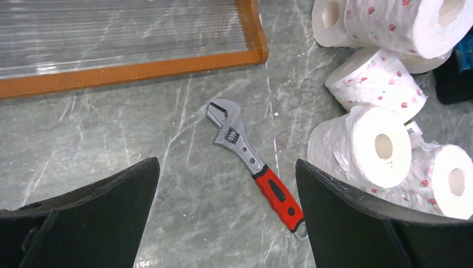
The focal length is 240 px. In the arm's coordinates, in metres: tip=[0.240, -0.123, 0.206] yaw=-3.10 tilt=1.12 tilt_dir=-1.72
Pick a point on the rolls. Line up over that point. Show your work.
Rolls: pixel (362, 146)
Going straight down, the gripper lands at: (178, 174)
Error right in the picture ~ 0.221 m
Error up in the picture ~ 0.039 m
Picture right, in the arm's axes = (cos(yaw), sin(yaw)) = (cos(-3.10), sin(-3.10)) = (-0.999, -0.042)
Picture up, in the arm's axes = (-sin(yaw), cos(yaw)) = (0.042, -0.999)
Move = error right * picture right + error up * picture up = 0.221 * (-0.999, -0.042) + 0.039 * (0.042, -0.999) = (-0.219, -0.048) m
Target = tip + move = (0.240, -0.123) + (-0.219, -0.048) = (0.021, -0.171) m
Length of the move = sqrt((-0.219)**2 + (-0.048)**2) = 0.224 m
Lined up to begin with (within 0.02 m)? 0.224 >= 0.02, so no
